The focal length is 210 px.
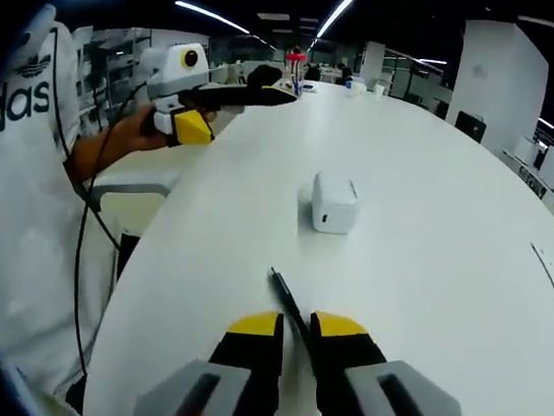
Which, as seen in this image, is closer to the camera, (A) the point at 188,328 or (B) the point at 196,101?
(A) the point at 188,328

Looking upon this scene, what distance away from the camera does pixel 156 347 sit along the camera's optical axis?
3.79 inches

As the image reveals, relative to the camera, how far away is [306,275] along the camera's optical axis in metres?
0.15

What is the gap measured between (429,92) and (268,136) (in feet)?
23.47

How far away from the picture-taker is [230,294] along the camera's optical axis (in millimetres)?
132

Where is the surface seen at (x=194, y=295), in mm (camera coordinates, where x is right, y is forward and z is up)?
(-57, 129, -58)

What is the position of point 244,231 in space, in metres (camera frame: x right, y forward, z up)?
(-0.027, 0.179, -0.019)

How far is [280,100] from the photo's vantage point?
266mm

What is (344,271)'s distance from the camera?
0.15 m

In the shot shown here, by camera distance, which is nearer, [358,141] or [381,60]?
[358,141]

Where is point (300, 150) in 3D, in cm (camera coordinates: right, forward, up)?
(3.4, 31.5, 8.8)

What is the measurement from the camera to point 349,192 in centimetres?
16.9

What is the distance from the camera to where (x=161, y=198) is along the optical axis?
388mm

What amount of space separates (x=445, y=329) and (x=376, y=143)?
1.184ft

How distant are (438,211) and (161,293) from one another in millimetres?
310

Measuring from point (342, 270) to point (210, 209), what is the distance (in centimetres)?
13.0

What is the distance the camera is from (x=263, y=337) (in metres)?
0.08

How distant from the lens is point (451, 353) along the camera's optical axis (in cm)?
8.7

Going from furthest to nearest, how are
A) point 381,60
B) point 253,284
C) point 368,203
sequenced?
1. point 381,60
2. point 368,203
3. point 253,284

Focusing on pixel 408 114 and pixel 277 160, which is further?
pixel 408 114

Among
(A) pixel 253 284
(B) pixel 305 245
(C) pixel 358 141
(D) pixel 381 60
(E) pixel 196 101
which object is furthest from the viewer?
(D) pixel 381 60

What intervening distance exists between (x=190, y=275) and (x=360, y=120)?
0.56 meters

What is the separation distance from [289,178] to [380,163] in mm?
164
